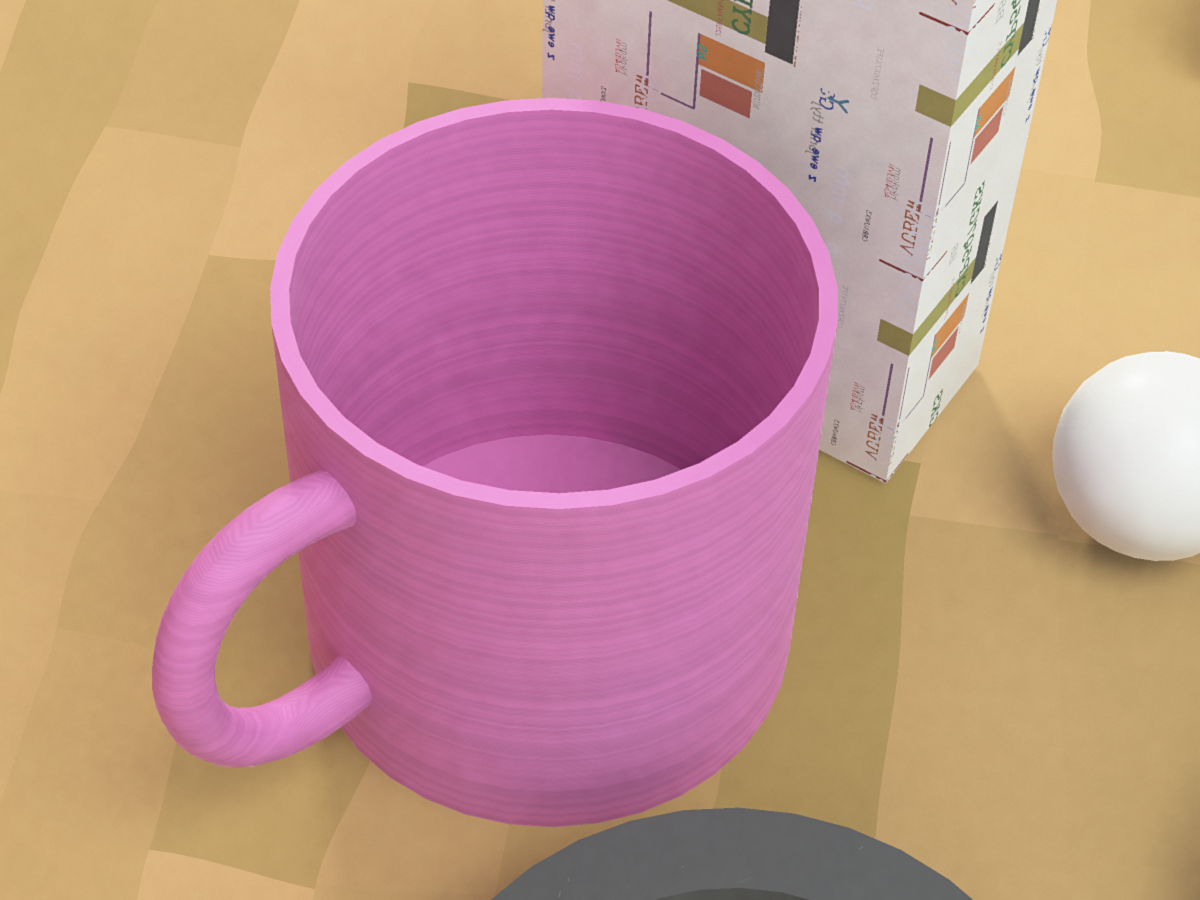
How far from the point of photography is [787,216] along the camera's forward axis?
0.40 m

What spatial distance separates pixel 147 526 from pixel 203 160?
0.10 m

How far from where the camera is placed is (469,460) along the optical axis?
1.544ft

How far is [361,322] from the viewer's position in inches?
16.73

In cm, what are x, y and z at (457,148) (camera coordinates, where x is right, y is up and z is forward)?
(-2.5, 5.2, 41.2)

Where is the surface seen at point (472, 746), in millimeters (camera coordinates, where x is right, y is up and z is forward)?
(-22, -50, 406)

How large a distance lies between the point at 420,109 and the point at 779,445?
20.3 centimetres

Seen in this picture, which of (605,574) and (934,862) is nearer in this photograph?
(605,574)

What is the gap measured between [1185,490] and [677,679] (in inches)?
4.19

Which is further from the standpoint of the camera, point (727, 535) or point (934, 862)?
point (934, 862)

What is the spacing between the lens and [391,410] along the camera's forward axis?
0.45 meters

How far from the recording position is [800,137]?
42.4cm

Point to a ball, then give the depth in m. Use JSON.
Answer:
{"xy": [1135, 456], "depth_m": 0.437}

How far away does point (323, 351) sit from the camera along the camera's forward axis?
415mm

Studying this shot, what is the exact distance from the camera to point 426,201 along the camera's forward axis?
16.43 inches

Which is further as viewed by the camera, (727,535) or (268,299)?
(268,299)

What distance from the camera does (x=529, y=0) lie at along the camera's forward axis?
22.38 inches

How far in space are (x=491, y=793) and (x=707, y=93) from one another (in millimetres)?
131
